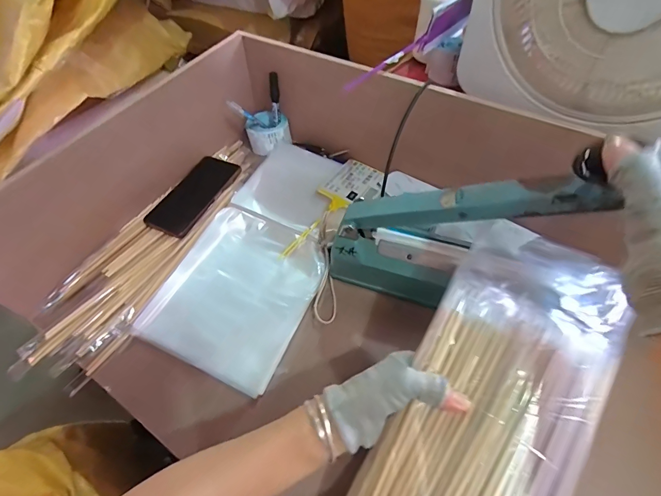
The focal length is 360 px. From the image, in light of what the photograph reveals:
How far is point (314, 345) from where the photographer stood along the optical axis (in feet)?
1.512

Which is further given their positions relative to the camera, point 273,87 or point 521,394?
point 273,87

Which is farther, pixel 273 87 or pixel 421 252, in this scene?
pixel 273 87

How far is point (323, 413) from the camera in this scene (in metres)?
0.320

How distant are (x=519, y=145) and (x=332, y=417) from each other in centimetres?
53.8

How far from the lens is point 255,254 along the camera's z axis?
1.768 ft

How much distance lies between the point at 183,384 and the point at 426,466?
0.966ft

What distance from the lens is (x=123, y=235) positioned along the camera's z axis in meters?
0.549

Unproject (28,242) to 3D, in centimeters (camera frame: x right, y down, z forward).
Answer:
(-39.6, -0.7, 47.6)

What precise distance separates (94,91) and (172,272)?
59.3cm

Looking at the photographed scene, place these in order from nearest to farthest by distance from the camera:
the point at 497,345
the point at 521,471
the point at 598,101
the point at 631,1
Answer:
1. the point at 521,471
2. the point at 497,345
3. the point at 631,1
4. the point at 598,101

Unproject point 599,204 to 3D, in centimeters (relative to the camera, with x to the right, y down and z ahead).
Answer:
(20.6, -3.3, 27.8)

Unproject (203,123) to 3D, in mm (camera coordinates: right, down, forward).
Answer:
(-210, -206, 601)

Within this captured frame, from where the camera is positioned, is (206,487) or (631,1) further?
(631,1)

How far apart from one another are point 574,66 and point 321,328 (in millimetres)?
449

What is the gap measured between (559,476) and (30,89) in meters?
0.931

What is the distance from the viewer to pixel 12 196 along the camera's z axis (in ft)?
1.353

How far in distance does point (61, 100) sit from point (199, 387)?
26.60 inches

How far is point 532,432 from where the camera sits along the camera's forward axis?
289 mm

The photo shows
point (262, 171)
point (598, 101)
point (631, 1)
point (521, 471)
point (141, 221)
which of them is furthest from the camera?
point (262, 171)

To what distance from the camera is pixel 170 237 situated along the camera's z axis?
0.547 meters

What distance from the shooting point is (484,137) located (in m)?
0.616

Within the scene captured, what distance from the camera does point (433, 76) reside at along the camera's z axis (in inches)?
22.62
